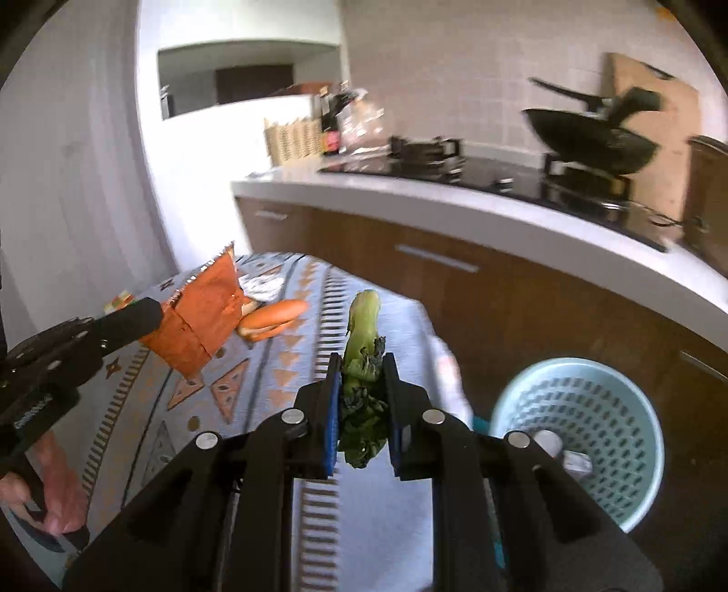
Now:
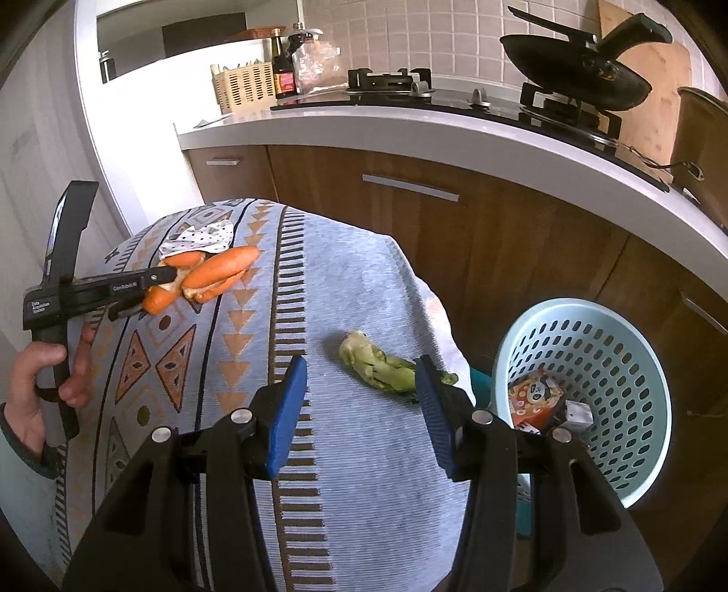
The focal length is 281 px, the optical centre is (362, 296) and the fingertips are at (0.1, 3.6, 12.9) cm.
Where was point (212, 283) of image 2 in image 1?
[265, 326]
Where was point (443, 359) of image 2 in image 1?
[446, 405]
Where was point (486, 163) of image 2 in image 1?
[501, 241]
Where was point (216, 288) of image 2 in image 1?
[269, 331]
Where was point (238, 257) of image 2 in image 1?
[289, 308]
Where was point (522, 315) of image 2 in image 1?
[524, 372]
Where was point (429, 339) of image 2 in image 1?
[436, 387]
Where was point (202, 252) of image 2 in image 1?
[256, 300]
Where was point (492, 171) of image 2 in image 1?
[507, 249]
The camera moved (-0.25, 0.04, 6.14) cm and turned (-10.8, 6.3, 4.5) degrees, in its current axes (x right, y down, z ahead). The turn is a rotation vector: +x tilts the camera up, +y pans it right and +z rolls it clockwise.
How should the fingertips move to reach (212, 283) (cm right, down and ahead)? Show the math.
Match in image 1: (265, 326)
Lens distortion: too large to triangulate
Depth ≈ 23.9 cm
Right of the camera ≈ -14.2 cm
Down from the camera ≈ -1.2 cm
From the fingertips = (right, down, depth) − fingertips = (-14.2, -1.2, 23.9) − (0.1, 3.6, 12.9) = (-14.3, -4.8, 11.0) cm
Would closing now pinch that exact spot? no
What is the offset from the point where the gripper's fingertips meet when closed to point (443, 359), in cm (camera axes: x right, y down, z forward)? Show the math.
Match in image 1: (446, 405)
Lens distortion: too large to triangulate
Depth ≈ 18.9 cm
Right of the camera ≈ 5.7 cm
Down from the camera ≈ 4.5 cm
From the fingertips = (right, down, depth) − fingertips = (5.7, 4.5, 18.9) − (0.1, 3.6, 12.9) = (5.6, 0.9, 6.0) cm
Would closing now pinch that exact spot? no
